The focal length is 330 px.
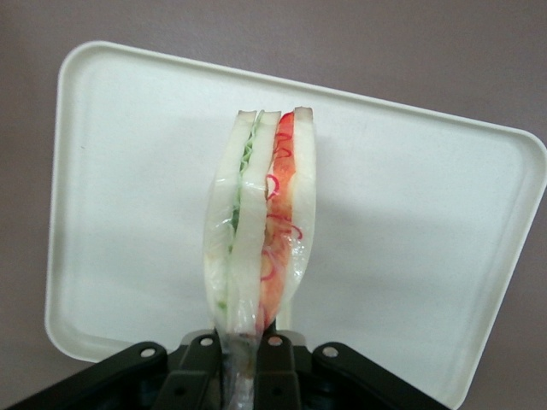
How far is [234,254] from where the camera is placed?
14.8 cm

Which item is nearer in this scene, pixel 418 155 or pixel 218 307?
pixel 218 307

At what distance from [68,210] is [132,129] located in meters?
0.088

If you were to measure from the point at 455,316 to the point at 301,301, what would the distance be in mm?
137

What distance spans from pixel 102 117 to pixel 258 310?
21.2 cm

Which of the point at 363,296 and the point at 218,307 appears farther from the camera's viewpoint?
the point at 363,296

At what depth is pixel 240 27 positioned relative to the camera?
246 mm

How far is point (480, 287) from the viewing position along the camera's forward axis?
0.285 m

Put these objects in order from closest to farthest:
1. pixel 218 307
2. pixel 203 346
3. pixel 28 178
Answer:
1. pixel 203 346
2. pixel 218 307
3. pixel 28 178

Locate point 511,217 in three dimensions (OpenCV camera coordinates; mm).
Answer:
(194, 6, 271)

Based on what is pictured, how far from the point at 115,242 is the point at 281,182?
0.181 m

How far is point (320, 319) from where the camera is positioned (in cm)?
29.3

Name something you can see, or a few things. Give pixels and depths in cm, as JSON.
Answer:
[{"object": "sandwich", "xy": [261, 222], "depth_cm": 15.8}, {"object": "tray", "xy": [427, 214], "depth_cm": 27.2}]

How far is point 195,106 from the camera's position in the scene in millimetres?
257

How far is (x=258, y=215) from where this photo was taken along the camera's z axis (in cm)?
15.9

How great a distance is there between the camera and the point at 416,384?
0.306m

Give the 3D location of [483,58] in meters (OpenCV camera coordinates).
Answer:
(0.156, -0.114, 0.248)

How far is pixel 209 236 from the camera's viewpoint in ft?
0.509
